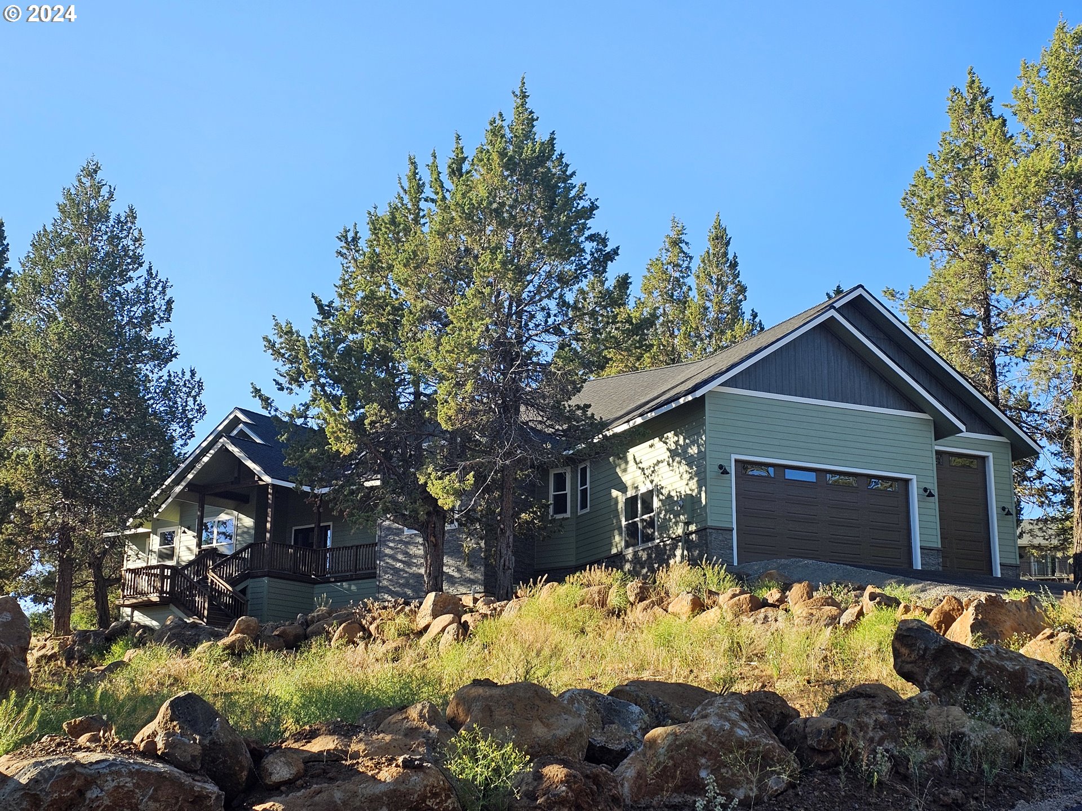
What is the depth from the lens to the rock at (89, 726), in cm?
689.5
